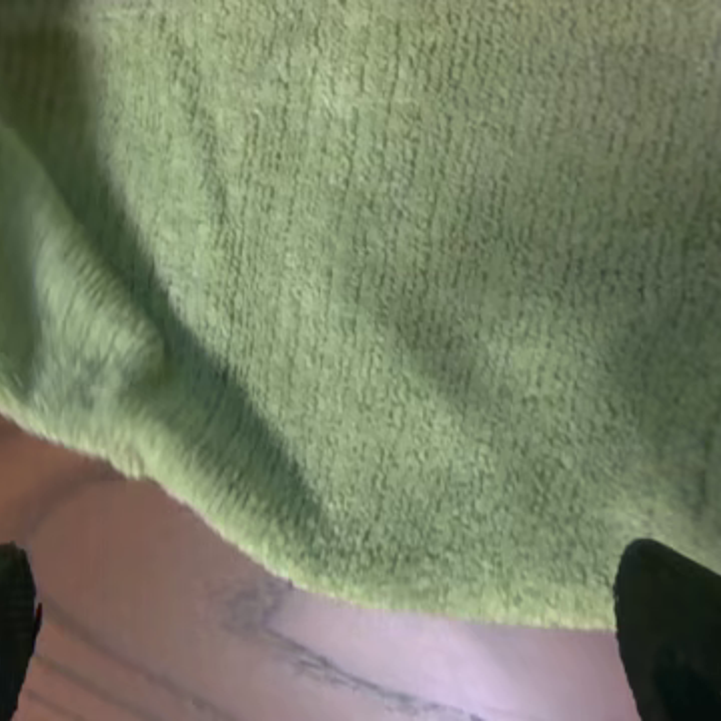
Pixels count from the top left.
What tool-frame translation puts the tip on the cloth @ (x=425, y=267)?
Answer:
right 2.5 cm, up 2.8 cm and forward 7.2 cm
